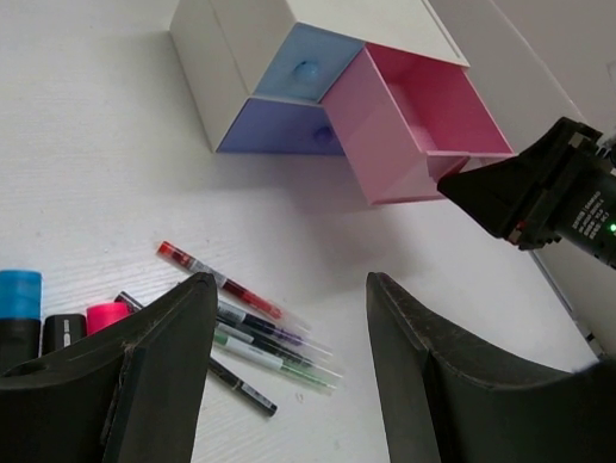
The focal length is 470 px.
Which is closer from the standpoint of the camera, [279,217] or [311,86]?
[311,86]

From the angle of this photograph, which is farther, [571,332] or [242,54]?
[571,332]

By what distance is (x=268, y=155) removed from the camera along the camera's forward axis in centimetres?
48.7

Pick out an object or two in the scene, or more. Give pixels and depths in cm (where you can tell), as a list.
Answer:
- blue-capped marker (13,320): 27.1 cm
- pink highlighter (105,318)

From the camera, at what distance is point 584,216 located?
32.1 centimetres

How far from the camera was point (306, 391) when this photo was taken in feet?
1.21

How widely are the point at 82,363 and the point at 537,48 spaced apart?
0.79 metres

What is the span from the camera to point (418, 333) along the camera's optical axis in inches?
3.62

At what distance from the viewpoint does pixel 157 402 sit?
0.09 metres

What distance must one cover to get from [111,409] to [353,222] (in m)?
0.44

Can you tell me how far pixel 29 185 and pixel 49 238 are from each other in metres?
0.04

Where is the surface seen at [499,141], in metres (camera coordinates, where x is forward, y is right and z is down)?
(0.453, 0.187, -0.088)

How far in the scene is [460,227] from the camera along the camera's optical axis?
0.61m

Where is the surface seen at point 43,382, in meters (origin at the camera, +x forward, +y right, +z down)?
(0.062, -0.036, 0.020)

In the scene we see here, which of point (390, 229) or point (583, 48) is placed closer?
point (390, 229)

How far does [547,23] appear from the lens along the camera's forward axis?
682 mm

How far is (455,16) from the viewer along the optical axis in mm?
781

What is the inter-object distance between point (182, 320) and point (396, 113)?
0.30 metres
